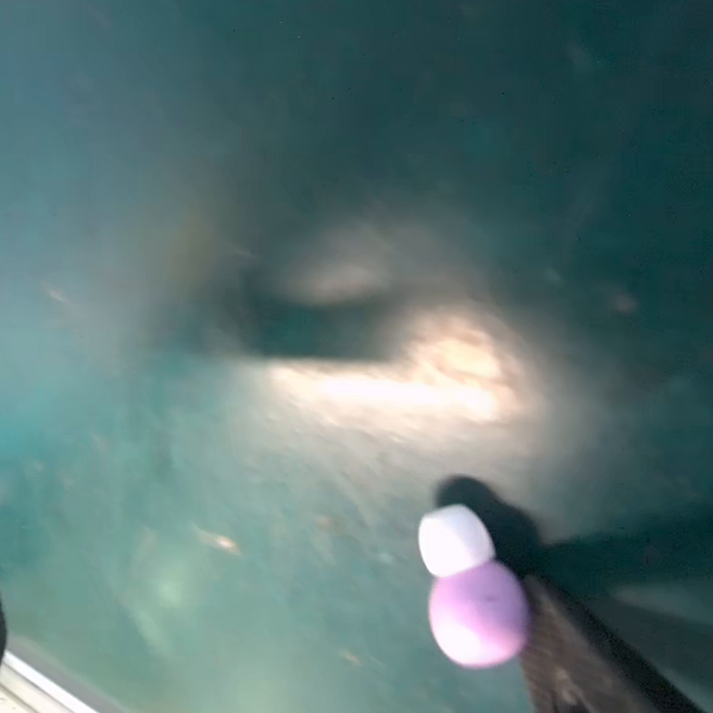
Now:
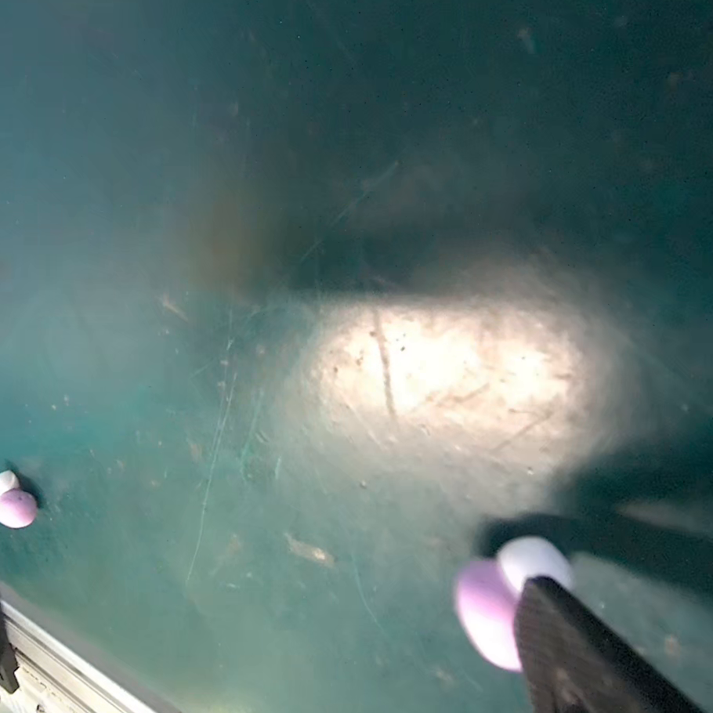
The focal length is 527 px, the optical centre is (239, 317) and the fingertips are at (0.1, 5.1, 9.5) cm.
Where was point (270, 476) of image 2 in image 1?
[169, 465]
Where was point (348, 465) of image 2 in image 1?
[235, 446]
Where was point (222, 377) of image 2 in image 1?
[118, 368]
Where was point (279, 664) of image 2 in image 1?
[207, 658]
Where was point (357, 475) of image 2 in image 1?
[245, 457]
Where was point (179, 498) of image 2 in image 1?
[94, 496]
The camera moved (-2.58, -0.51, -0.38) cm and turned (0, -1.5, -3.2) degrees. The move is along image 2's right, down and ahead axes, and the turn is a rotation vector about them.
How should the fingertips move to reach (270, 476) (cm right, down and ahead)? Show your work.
Match in image 1: (169, 465)
Lens distortion: small
With the camera's turn undone = (169, 465) rotated by (0, 1.5, 3.2) degrees = (175, 461)
Disparity in x = 175 - 270 = -95 px
Pixels from centre = 175 - 239 = -64 px
Depth = (focal length · move right - pixels from centre · move ahead) / disparity = (527 · (-2.58) - (-64) · (-0.38)) / (-95) = (-1359.66 - 24.32) / (-95) = -1383.98 / (-95) = 14.6 cm
Right of the camera ≈ 0.8 cm
Down from the camera ≈ 4.1 cm
From the fingertips = (right, down, depth) - fingertips = (0.8, 4.1, 14.6) - (0.1, 5.1, 9.5) = (0.7, -1.0, 5.1) cm
If I closed now, would that point be between the fingertips? no
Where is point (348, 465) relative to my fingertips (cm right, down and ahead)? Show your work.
Match in image 1: (235, 446)
Lens distortion: small
With the camera's turn undone = (235, 446) rotated by (0, 1.5, 3.2) degrees = (242, 446)
Disparity in x = 242 - 348 = -106 px
Pixels from centre = 242 - 239 = 3 px
Depth = (focal length · move right - pixels from centre · move ahead) / disparity = (527 · (-2.58) - 3 · (-0.38)) / (-106) = (-1359.66 - (-1.14)) / (-106) = -1358.52 / (-106) = 12.8 cm
Right of the camera ≈ 2.6 cm
Down from the camera ≈ 3.3 cm
From the fingertips = (right, down, depth) - fingertips = (2.6, 3.3, 12.8) - (0.1, 5.1, 9.5) = (2.5, -1.8, 3.3) cm
If I closed now, would that point be between the fingertips? no
